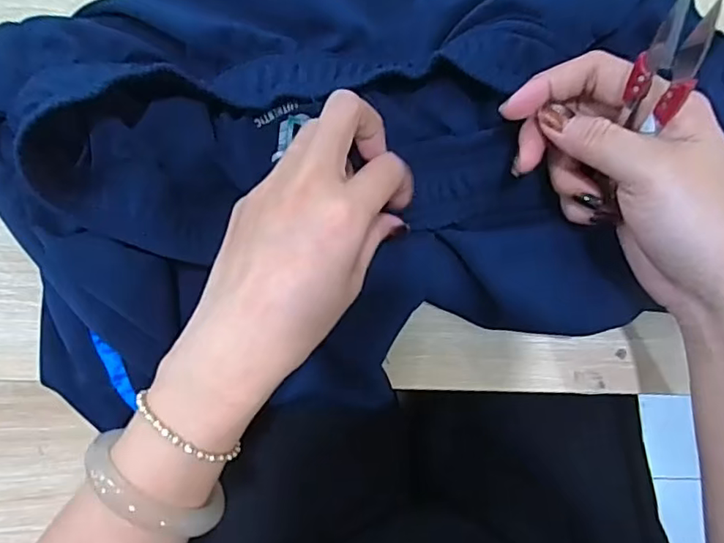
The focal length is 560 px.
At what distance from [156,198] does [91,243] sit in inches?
1.61

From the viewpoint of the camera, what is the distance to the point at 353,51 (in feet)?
1.061

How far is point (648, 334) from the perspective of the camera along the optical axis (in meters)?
0.342

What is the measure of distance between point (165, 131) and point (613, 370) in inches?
11.59

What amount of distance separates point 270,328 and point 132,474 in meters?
0.089

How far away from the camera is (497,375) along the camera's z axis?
0.341 m

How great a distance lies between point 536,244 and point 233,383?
0.580ft

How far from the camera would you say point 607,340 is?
1.122 ft

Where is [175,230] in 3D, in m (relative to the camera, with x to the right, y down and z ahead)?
(-0.098, -0.020, 0.296)

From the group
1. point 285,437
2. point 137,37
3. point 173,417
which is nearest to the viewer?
point 173,417

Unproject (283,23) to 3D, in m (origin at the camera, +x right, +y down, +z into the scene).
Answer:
(-0.044, -0.137, 0.323)

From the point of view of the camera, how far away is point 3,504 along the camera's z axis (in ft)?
1.222

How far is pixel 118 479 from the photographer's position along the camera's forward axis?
0.241 m

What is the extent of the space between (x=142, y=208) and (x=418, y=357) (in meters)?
0.175

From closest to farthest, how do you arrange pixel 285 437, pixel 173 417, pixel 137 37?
pixel 173 417, pixel 137 37, pixel 285 437

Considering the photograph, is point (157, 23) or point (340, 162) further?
point (157, 23)

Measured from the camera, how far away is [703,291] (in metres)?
0.248

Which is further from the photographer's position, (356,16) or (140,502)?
(356,16)

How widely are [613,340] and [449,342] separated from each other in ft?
0.326

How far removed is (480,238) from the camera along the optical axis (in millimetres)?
316

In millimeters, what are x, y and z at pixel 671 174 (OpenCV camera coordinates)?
(128, -39, 239)

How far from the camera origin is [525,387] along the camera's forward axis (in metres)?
0.342

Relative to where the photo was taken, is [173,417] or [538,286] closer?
[173,417]
